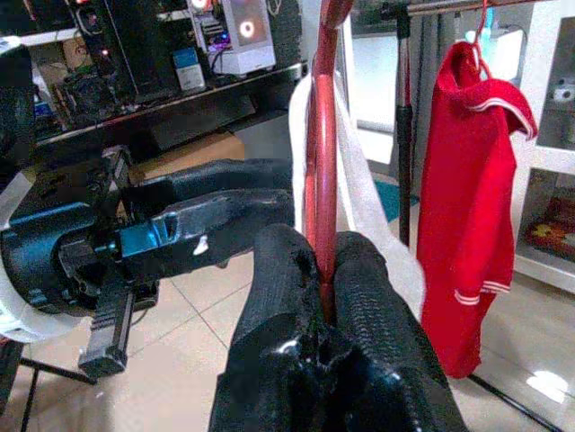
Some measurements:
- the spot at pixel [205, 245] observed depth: 13.4 centimeters
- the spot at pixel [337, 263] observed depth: 8.1 centimeters
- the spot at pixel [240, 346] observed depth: 6.3 centimeters
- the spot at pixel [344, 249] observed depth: 8.4 centimeters
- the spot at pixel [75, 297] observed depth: 13.6 centimeters
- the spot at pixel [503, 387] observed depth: 86.6 centimeters
